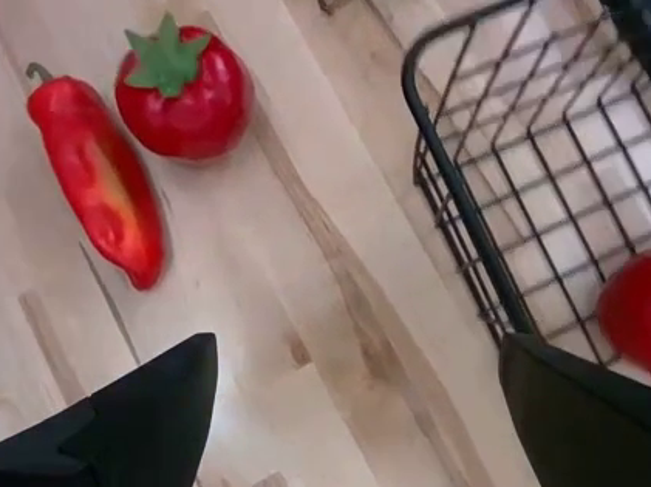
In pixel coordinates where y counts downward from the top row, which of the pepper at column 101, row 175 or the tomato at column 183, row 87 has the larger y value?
the pepper
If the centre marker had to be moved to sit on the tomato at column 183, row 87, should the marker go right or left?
left
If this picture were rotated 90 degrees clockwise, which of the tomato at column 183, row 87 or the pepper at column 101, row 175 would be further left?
the pepper
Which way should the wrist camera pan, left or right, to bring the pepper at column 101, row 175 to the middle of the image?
left
